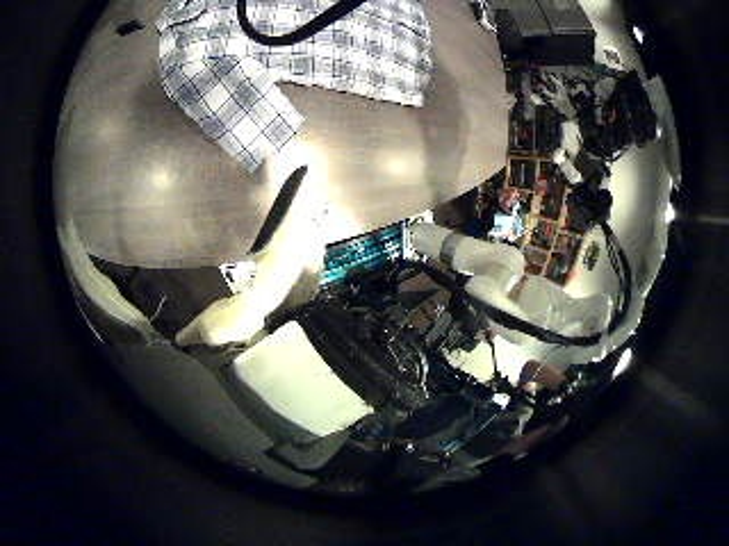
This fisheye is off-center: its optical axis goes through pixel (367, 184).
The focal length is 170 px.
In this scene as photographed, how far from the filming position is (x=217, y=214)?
19.0 centimetres

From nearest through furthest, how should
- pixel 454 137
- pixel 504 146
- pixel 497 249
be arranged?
pixel 497 249, pixel 454 137, pixel 504 146

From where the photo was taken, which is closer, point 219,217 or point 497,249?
point 219,217

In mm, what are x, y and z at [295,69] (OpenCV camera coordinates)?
(-101, -160, 201)

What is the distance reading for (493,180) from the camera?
2048 mm

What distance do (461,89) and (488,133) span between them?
235 mm

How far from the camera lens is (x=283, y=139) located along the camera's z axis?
209 millimetres

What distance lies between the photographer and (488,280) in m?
0.264

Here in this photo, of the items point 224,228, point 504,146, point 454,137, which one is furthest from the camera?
point 504,146

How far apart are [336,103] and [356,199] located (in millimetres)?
164

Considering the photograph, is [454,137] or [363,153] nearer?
[363,153]

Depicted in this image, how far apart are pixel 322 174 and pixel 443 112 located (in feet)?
1.083

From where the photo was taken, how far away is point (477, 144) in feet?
1.644

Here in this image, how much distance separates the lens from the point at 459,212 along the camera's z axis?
1968 millimetres

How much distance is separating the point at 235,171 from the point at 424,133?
362 millimetres

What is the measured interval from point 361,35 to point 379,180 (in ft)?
0.882

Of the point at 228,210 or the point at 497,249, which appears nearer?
the point at 228,210

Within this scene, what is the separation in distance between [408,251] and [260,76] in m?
0.546

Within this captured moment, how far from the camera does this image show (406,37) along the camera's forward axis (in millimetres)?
296

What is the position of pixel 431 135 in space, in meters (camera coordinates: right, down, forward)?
(0.149, -0.113, 0.377)

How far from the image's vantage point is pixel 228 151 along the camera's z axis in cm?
18.1

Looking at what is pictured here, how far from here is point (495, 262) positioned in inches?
11.13

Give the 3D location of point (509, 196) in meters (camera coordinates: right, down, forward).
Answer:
(1.339, 0.120, 1.333)
